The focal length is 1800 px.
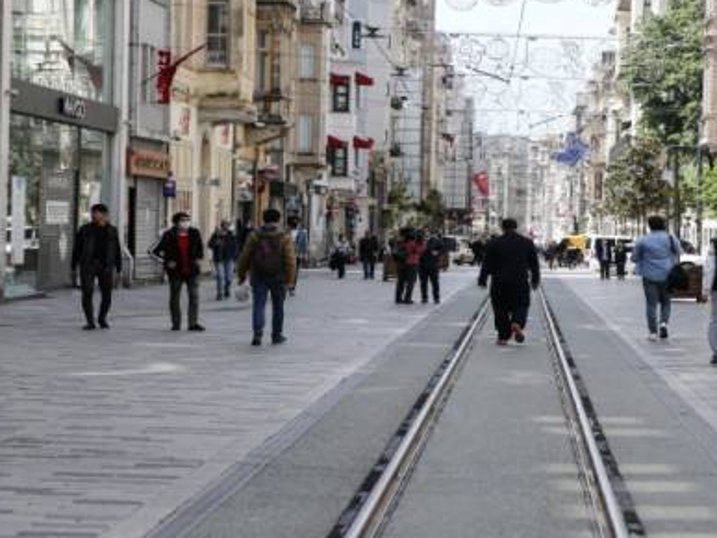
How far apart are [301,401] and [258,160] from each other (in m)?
47.4

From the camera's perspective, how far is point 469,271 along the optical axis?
238 ft

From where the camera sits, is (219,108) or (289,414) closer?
(289,414)

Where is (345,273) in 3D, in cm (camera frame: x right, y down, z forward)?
(-43, 16, 6043)

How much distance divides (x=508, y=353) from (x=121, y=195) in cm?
2040

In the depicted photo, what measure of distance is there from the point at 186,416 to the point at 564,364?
6.82 meters

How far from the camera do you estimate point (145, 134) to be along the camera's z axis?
140 feet

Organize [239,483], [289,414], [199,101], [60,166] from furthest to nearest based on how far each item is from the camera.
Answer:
1. [199,101]
2. [60,166]
3. [289,414]
4. [239,483]

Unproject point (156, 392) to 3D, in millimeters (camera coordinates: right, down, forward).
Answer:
(-1706, 1042, 15326)

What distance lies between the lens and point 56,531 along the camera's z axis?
8291 mm

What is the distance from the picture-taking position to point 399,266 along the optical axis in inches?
1404

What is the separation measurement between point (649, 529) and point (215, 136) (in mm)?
44930

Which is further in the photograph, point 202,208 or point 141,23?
point 202,208

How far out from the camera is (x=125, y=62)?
4046 cm

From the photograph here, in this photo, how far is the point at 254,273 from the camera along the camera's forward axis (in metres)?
22.0

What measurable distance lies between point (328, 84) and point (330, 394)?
203ft

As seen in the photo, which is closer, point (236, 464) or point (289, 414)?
point (236, 464)

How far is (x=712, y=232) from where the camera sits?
79.1 meters

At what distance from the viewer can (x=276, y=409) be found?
1421 centimetres

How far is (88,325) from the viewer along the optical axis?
950 inches

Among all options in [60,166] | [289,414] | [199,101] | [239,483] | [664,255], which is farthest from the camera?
[199,101]

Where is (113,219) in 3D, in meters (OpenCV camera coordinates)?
(-5.38, -1.08, 39.97)

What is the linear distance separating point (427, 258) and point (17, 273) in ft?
29.0
